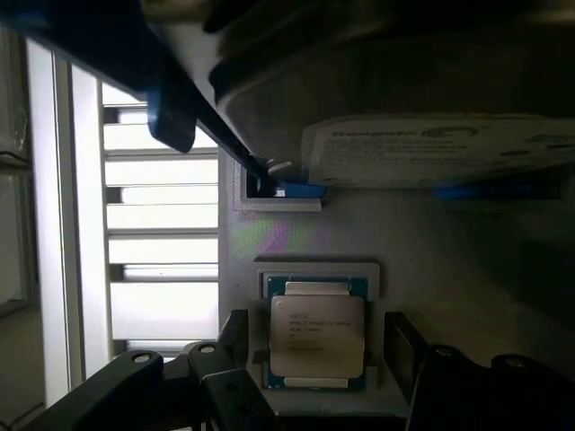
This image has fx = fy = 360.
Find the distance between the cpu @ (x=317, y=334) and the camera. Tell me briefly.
The cpu @ (x=317, y=334) sits about 0.157 m away.
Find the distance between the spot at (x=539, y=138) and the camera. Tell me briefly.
The spot at (x=539, y=138) sits about 0.060 m away.
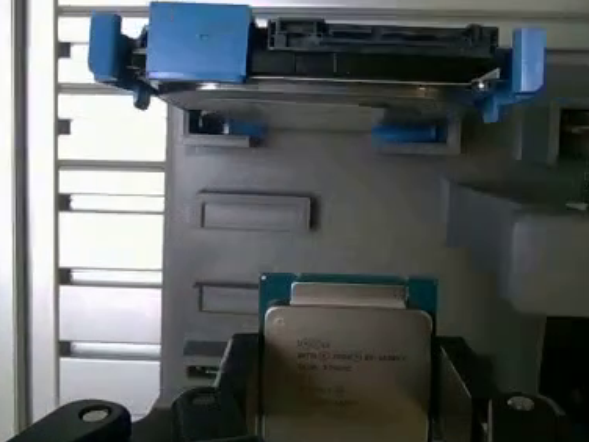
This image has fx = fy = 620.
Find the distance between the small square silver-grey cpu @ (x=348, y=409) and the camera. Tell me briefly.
The small square silver-grey cpu @ (x=348, y=409) sits about 0.141 m away.
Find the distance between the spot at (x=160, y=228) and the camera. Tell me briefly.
The spot at (x=160, y=228) sits about 0.325 m away.
